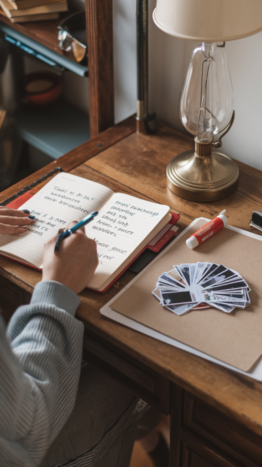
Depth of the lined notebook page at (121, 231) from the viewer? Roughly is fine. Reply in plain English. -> Looks like 1102 millimetres.
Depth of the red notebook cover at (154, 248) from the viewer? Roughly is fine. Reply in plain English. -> Looks like 1081 millimetres.
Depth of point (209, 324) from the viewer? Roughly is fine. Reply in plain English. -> Looks like 959 millimetres.
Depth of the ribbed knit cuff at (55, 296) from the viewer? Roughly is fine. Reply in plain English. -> Looks like 962 millimetres.
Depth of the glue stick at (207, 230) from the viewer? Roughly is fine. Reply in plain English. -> Looks like 1084 millimetres.
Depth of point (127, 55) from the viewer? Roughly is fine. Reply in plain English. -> Looks like 1382 millimetres.
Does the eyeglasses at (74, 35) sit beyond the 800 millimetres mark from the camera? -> yes
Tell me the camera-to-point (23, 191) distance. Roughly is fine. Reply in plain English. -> Close to 1212 millimetres.
